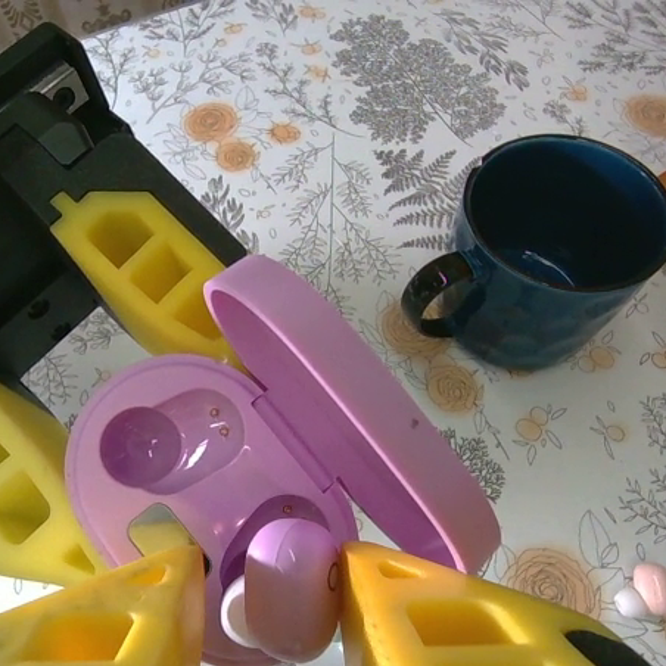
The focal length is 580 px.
Q1. how far left right up down to get on the lilac case seen at (x=202, y=445)
Give it in centimeters. Number only. Use signs: + is right and down.
A1. [-1.2, -1.3]

Q2. To aim at the dark blue mug seen at (x=565, y=224), where should the TCP go, across and up or down (centimeters)? Number only. Use signs: + is right and down.
A2. [15.9, -0.6]

Q3. Fingertips: closer than 2 cm to the earbud seen at (x=286, y=593)? Answer yes or no.
A3. yes

